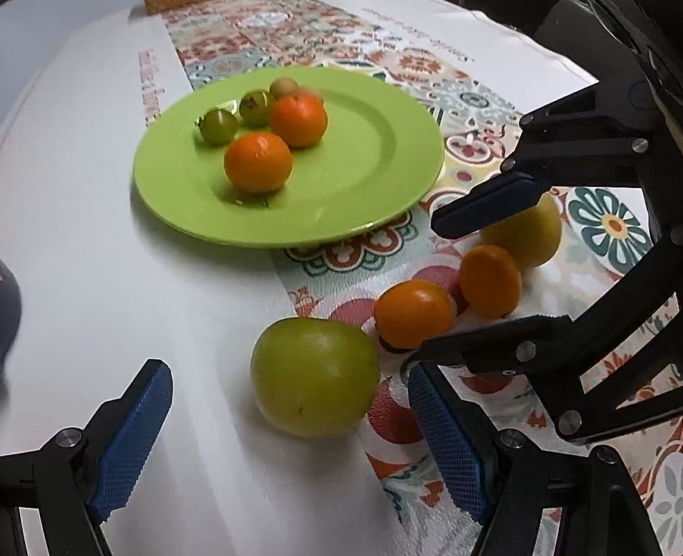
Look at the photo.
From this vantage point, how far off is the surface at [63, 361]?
15.2 cm
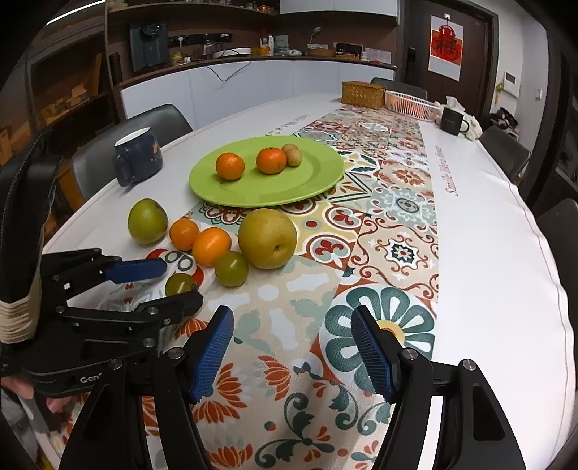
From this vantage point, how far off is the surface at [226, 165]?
26.2 cm
